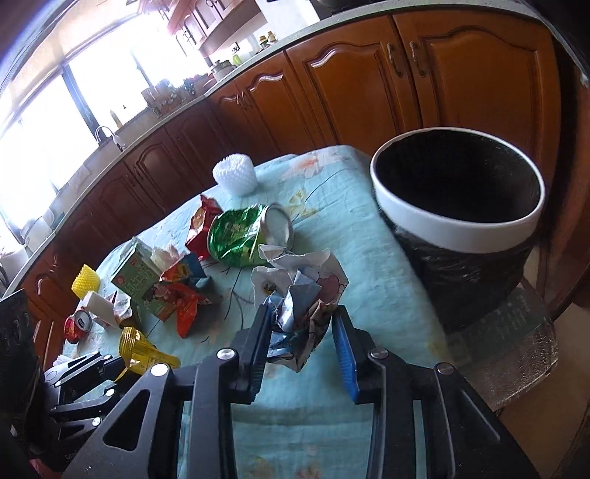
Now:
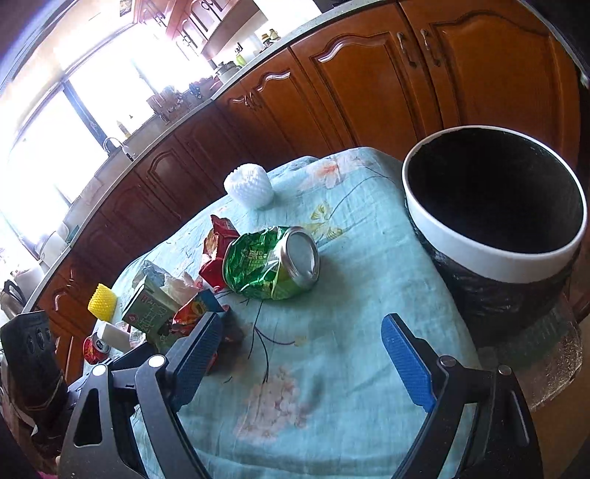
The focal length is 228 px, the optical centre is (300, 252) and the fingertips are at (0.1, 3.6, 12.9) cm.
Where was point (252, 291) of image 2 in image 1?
[232, 258]
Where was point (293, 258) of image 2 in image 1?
[270, 227]
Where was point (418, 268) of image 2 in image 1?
[379, 238]
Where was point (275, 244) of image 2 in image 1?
[255, 219]
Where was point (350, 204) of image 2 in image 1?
[325, 190]
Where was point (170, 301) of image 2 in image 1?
[157, 269]
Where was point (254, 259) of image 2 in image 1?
[236, 232]
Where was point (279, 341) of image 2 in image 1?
[254, 302]
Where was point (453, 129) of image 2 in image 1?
[424, 129]
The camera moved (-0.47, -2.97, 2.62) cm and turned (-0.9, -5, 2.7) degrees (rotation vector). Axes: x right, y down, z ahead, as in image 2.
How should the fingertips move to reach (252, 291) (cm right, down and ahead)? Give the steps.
In image 1: (232, 258)
Lens distortion: small
Without the rotation = (232, 258) rotated by (0.9, 5, -2.7) degrees = (253, 257)
Parallax in y = 257 - 291 = -34 px
Pixels from centre = 257 - 252 = 5 px
Depth = (focal length × move down - pixels from centre × move ahead) / parallax = (228 × (-2.97) - 5 × 2.62) / (-34) = (-677.16 - 13.1) / (-34) = -690.26 / (-34) = 20.3 cm
Right of the camera ≈ -4.4 cm
Down from the camera ≈ 3.6 cm
Offset = (right, down, depth) - fingertips = (-4.4, 3.6, 20.3) - (0.1, 3.6, 12.9) = (-4.5, 0.0, 7.4) cm
If I closed now, would that point be between the fingertips? no
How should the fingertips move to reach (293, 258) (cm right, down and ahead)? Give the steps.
In image 1: (270, 227)
Lens distortion: small
Without the rotation = (270, 227) rotated by (0.9, 5, -2.7) degrees = (289, 225)
Parallax in y = 225 - 258 = -33 px
Pixels from centre = 225 - 252 = -27 px
Depth = (focal length × move down - pixels from centre × move ahead) / parallax = (228 × (-2.97) - (-27) × 2.62) / (-33) = (-677.16 - (-70.74)) / (-33) = -606.42 / (-33) = 18.4 cm
Right of the camera = (x - centre x) × depth / focal length = (293 - 300) × 18.4 / 228 = -0.6 cm
Down from the camera = (y - centre y) × depth / focal length = (258 - 252) × 18.4 / 228 = 0.5 cm
Offset = (right, down, depth) - fingertips = (-0.6, 0.5, 18.4) - (0.1, 3.6, 12.9) = (-0.7, -3.1, 5.5) cm
If I closed now, would that point be between the fingertips? no
